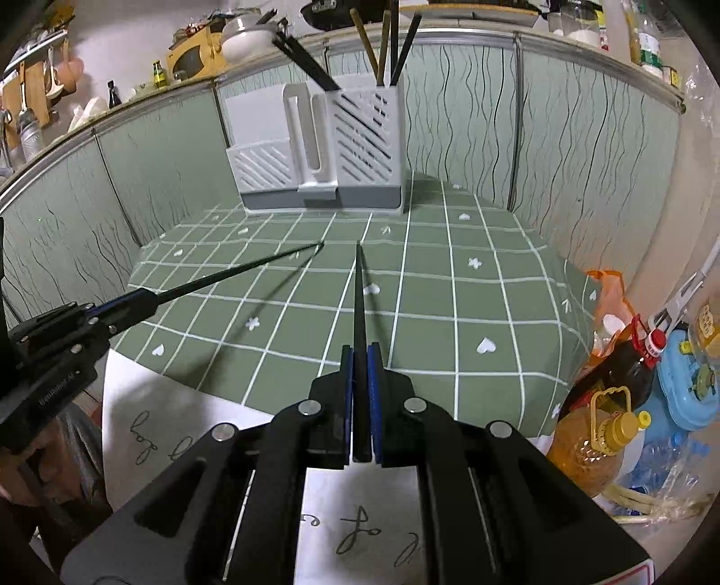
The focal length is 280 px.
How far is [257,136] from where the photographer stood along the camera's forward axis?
1.052 ft

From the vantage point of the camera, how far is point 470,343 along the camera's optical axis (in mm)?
194

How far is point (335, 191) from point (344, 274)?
0.424ft

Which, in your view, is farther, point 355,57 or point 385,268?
point 355,57

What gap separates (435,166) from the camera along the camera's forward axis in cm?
60.0

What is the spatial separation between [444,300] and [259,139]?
1.029 ft

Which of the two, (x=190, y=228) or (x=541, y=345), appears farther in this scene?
(x=190, y=228)

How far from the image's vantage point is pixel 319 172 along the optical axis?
12.91 inches

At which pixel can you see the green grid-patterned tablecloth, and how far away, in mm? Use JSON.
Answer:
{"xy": [450, 293], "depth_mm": 234}

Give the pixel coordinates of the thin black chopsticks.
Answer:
(358, 310)

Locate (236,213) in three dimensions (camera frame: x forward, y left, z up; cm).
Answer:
(41.4, 19.9, 12.2)

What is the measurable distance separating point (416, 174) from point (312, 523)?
48.7 centimetres

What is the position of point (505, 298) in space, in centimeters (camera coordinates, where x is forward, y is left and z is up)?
(22.1, -13.2, -0.9)

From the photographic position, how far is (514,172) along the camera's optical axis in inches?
19.97

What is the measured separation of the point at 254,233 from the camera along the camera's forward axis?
13.61 inches

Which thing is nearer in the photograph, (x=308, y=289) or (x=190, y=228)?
(x=308, y=289)

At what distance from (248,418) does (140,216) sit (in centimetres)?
77.0

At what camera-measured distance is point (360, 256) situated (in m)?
0.27

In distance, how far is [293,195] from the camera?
356 mm
